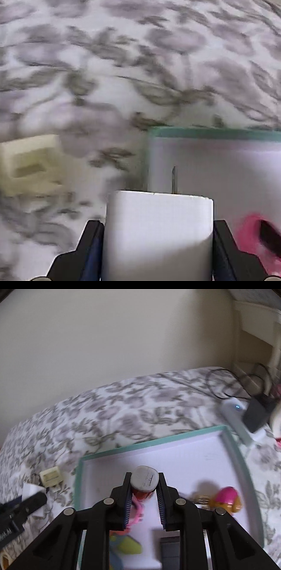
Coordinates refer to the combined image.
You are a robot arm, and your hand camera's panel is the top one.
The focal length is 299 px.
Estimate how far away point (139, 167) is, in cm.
24.5
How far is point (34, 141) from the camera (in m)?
0.203
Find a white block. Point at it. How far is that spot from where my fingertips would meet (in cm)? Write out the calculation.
Where the fingertips would meet: pixel (153, 230), depth ~ 13.1 cm
White block: pixel (158, 246), depth ~ 10.5 cm
Ahead = object depth - fingertip depth = 10.5 - 13.1 = -2.6 cm
Right of the fingertips ~ 0.2 cm
Down from the fingertips ~ 0.0 cm
Total distance = sqrt(ahead**2 + right**2 + down**2) = sqrt((-2.6)**2 + 0.2**2 + 0.0**2) = 2.6 cm
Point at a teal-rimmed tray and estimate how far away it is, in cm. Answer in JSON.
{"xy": [258, 137], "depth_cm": 25.5}
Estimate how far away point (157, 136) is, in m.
0.235
